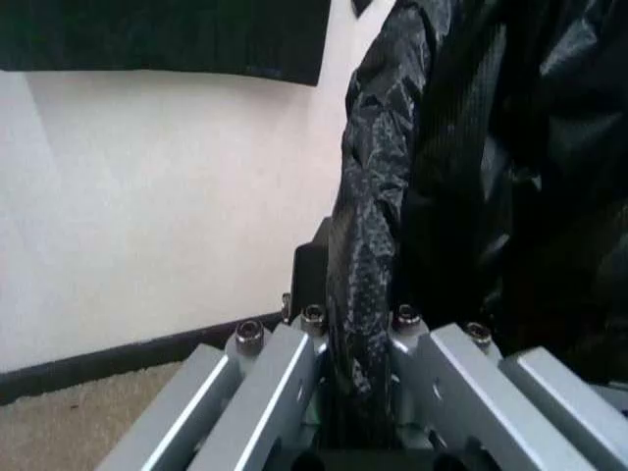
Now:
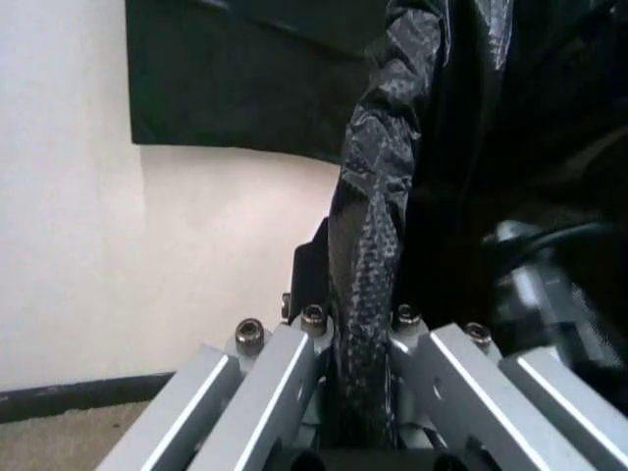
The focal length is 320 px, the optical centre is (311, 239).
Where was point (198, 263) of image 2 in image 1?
[134, 217]
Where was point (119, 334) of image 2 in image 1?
[58, 309]
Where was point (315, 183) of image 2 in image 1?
[259, 105]
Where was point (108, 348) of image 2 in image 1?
[49, 326]
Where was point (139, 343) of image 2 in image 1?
[86, 316]
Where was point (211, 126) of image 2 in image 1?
[105, 38]
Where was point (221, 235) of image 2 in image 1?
[155, 181]
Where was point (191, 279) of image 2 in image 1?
[130, 237]
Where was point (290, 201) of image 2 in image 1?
[232, 131]
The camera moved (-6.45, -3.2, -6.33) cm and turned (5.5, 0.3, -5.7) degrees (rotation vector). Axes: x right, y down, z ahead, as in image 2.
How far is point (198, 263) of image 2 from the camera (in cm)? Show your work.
Same point in image 1: (134, 217)
Lens distortion: small
With the camera's turn undone = (134, 217) rotated by (-5.5, -0.3, 5.7) degrees = (134, 230)
Parallax in x = 134 - 198 = -64 px
Pixels from centre = 134 - 311 = -177 px
Depth = (focal length * move right - pixels from centre * move ahead) / parallax = (320 * (-6.45) - (-177) * (-6.33)) / (-64) = (-2064 - 1120.41) / (-64) = -3184.41 / (-64) = 49.8 cm
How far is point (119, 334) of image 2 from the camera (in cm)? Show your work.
Same point in image 1: (58, 309)
Lens distortion: small, but non-square pixels can throw off triangulation
Depth by eye: about 50.7 cm
